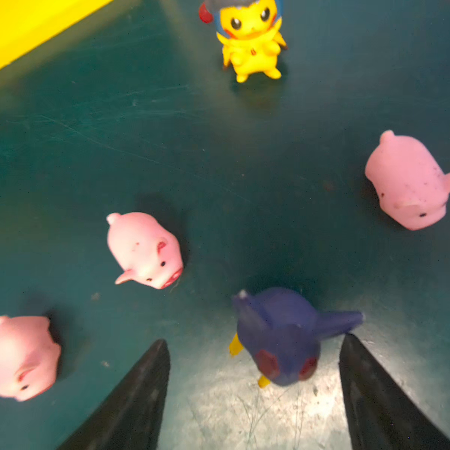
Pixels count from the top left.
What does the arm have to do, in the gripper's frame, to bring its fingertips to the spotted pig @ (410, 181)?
right by 8.0 centimeters / up by 4.4 centimeters / forward by 5.6 centimeters

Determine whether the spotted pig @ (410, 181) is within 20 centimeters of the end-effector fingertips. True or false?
true

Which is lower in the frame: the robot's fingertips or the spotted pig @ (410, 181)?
the robot's fingertips

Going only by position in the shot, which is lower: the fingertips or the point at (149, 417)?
the point at (149, 417)

